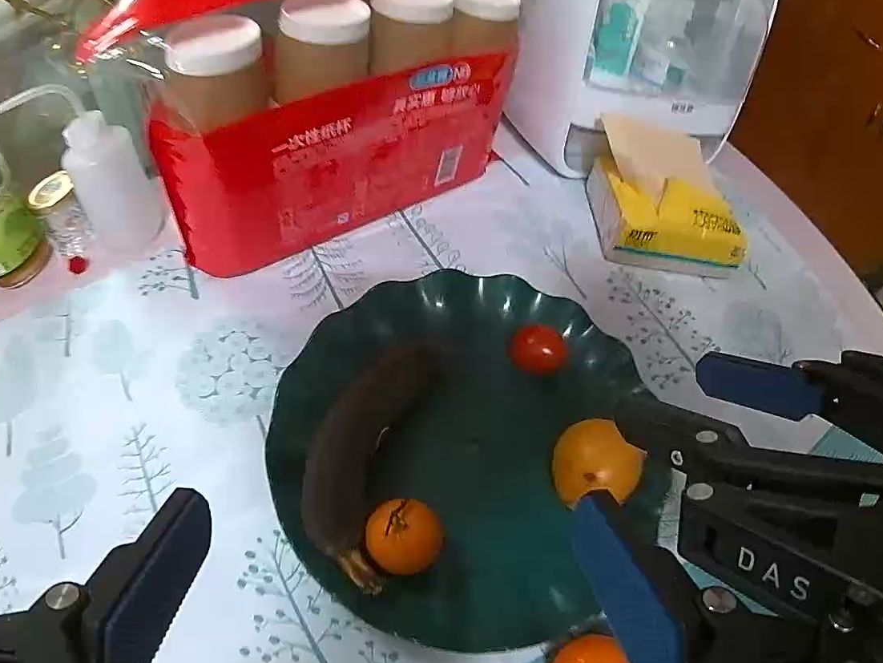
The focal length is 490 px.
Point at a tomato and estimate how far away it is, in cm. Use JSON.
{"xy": [538, 349], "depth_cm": 29.8}
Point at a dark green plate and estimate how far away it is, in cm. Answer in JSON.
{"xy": [470, 450], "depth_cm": 28.6}
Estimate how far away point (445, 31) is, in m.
0.272
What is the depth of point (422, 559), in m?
0.233
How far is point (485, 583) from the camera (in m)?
0.245
